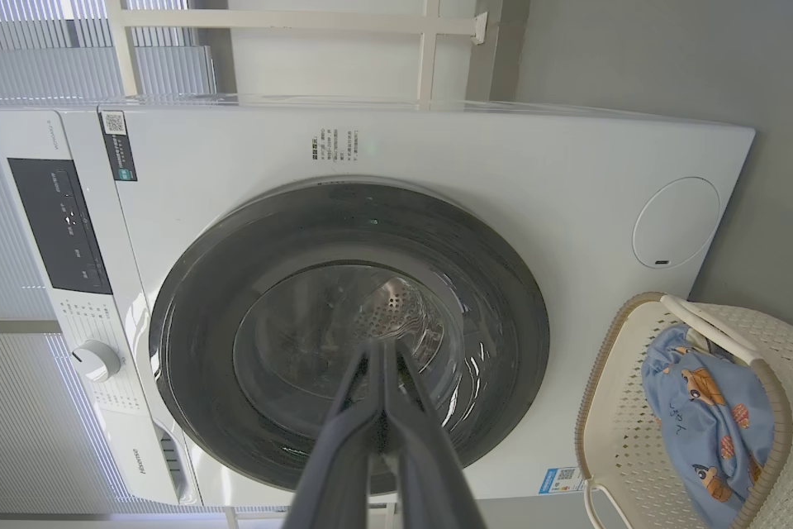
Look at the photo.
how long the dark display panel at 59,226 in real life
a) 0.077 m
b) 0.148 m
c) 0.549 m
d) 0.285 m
b
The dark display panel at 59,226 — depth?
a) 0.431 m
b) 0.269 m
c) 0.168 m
a
